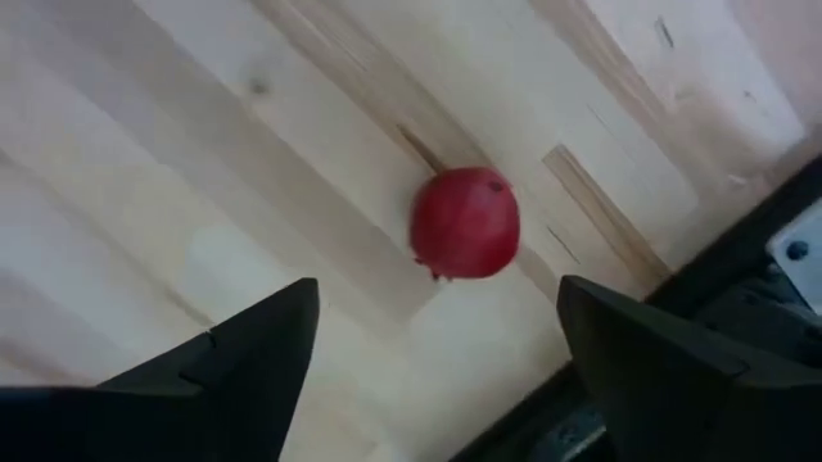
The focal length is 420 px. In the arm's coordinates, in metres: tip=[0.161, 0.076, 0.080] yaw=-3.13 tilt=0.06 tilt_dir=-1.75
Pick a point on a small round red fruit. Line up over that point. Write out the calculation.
Small round red fruit: pixel (465, 221)
Going straight down, the gripper lands at: (433, 228)
Offset right in the image ~ 0.012 m
Offset up in the image ~ 0.004 m
Image right, in the arm's axes = (cos(yaw), sin(yaw)) = (cos(-3.13), sin(-3.13)) = (-1.000, -0.012)
Image up, in the arm's axes = (-sin(yaw), cos(yaw)) = (0.012, -1.000)
Move = offset right * image right + offset up * image up = 0.012 * (-1.000, -0.012) + 0.004 * (0.012, -1.000) = (-0.012, -0.004) m
New position = tip + move = (0.161, 0.076) + (-0.012, -0.004) = (0.149, 0.072) m
Length of the move = sqrt((-0.012)**2 + (-0.004)**2) = 0.013 m
Lined up before moving (within 0.02 m)? 0.013 < 0.02, so yes
